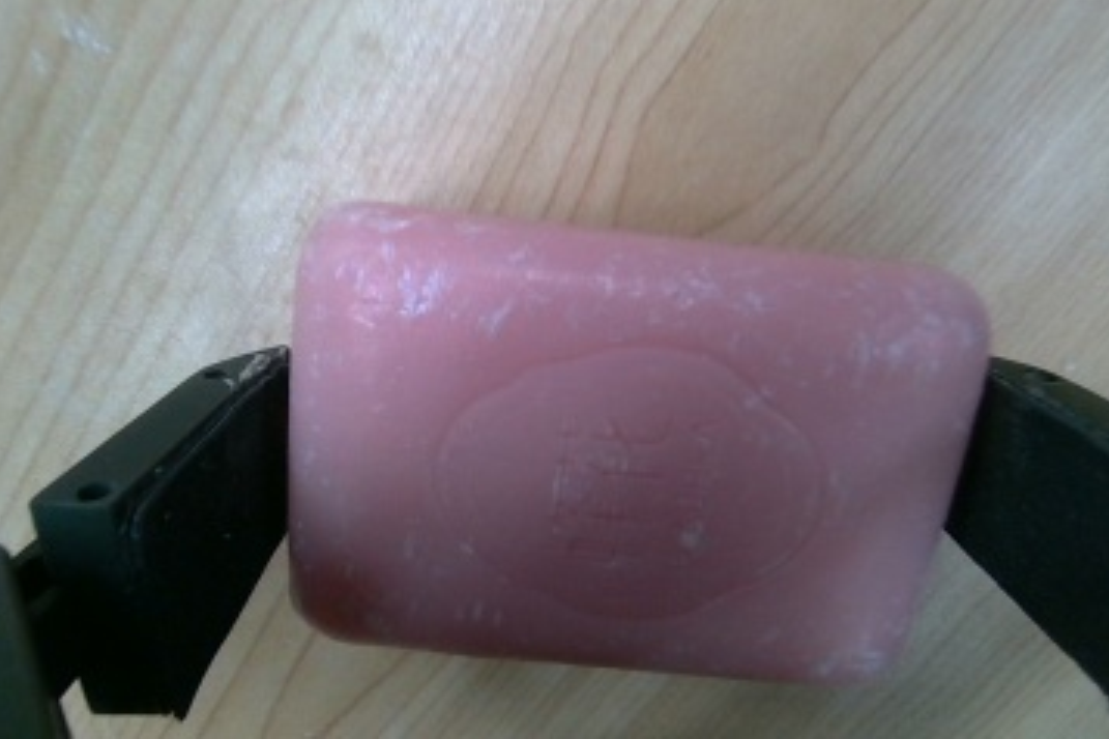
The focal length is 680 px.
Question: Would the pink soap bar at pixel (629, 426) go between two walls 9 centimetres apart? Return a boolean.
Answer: true

